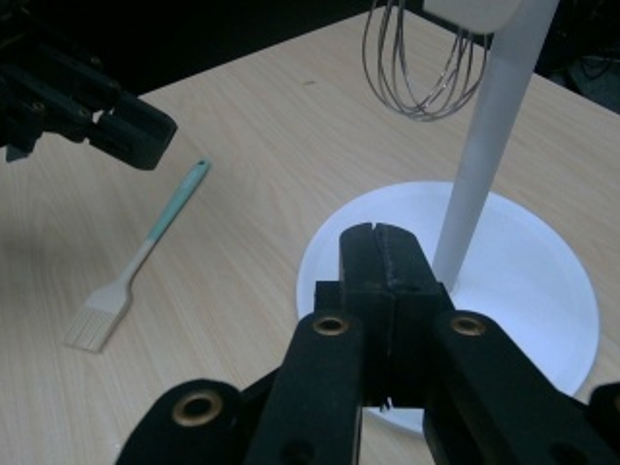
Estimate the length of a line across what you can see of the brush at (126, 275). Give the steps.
True span ~ 19.6 cm
Edge pixels: (78, 348), (202, 161)
Span in pixels = sqrt((202 - 78)**2 + (348 - 161)**2) = 224 px
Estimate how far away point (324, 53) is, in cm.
54.6
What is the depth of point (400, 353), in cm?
7.9
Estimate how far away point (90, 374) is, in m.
0.28
